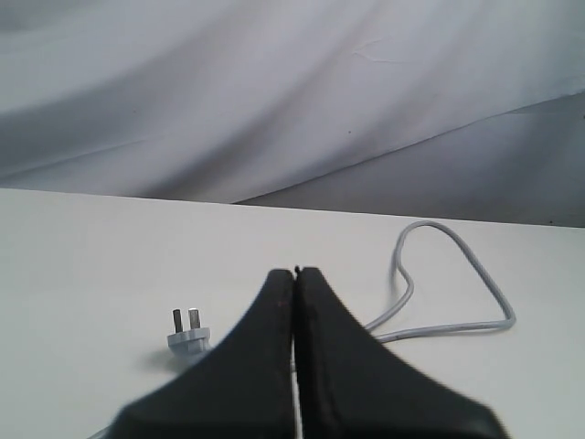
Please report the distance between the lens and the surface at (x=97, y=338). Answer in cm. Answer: 41.8 cm
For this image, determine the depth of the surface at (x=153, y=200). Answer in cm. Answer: 71.3 cm
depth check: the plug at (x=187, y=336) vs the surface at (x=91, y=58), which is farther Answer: The surface at (x=91, y=58)
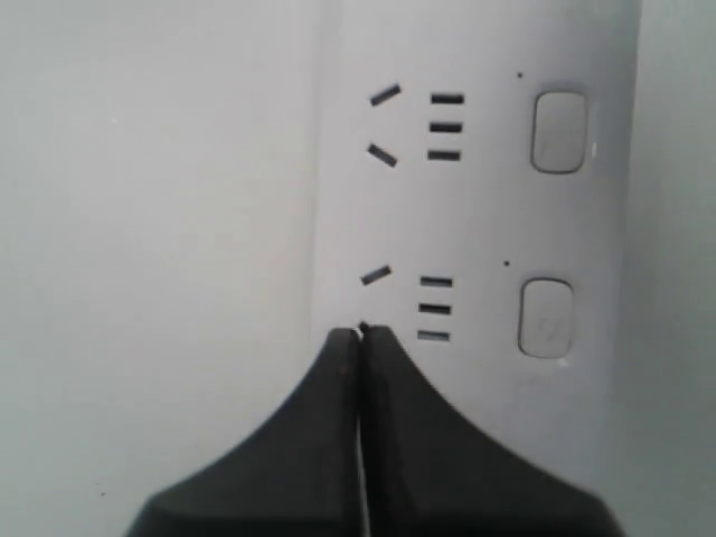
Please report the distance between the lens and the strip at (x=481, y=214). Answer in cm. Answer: 13.1 cm
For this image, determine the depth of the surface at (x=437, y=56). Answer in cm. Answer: 13.0 cm
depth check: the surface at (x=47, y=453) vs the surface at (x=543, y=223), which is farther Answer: The surface at (x=47, y=453)
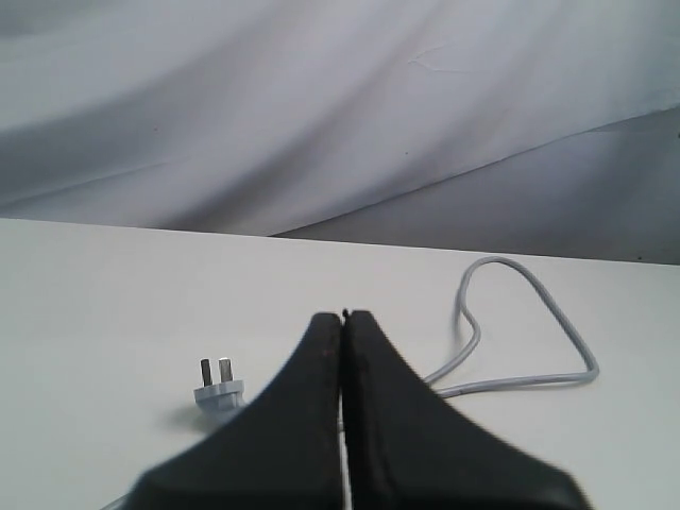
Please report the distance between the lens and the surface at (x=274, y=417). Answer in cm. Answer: 7.2 cm
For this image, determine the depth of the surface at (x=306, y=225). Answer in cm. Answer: 97.7 cm
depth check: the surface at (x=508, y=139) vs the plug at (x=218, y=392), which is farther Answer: The surface at (x=508, y=139)
